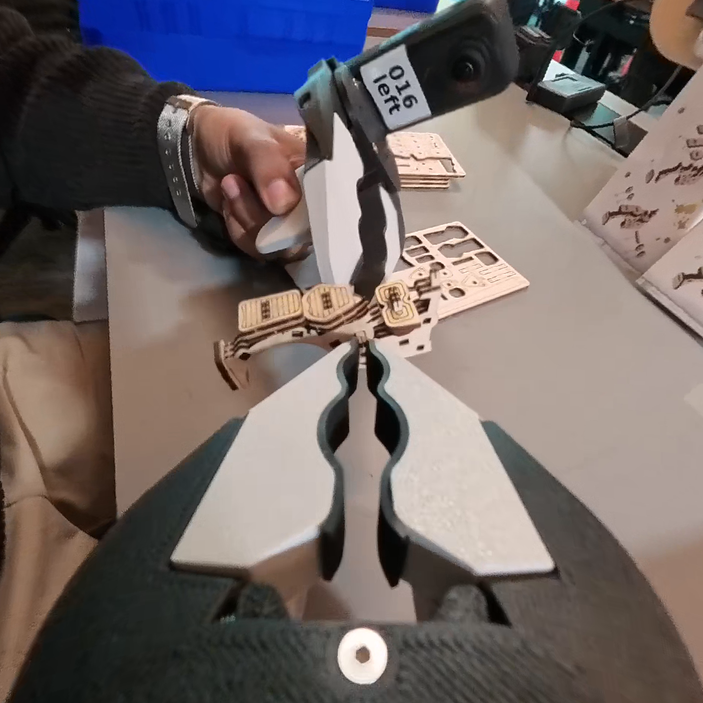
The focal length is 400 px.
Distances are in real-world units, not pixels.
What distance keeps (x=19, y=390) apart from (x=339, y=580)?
1.031 ft

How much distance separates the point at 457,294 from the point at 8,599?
0.334 metres

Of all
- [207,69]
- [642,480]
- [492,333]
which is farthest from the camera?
[207,69]

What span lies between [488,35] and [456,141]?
0.289m

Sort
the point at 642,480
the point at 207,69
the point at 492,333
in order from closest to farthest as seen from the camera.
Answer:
1. the point at 642,480
2. the point at 492,333
3. the point at 207,69

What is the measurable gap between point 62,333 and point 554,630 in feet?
1.439

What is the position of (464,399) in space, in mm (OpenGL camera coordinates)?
(68, -29, -234)

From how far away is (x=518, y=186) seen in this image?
424 millimetres

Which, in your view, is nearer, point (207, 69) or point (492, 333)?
point (492, 333)

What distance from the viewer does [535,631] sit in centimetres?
5.2

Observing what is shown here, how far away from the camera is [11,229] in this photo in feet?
3.916

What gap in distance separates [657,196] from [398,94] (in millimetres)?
236

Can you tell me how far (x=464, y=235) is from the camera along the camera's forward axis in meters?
0.349

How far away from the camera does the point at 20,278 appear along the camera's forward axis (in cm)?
125.1

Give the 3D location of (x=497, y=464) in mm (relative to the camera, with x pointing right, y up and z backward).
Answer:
(30, -23, -80)

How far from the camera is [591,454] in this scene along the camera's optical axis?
0.712 feet

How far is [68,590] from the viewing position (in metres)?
0.060

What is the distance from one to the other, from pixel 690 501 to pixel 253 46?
561mm

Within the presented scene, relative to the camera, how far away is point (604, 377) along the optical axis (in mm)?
257

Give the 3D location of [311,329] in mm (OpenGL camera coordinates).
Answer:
(-13, 8, -148)

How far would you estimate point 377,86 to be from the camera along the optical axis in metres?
0.249
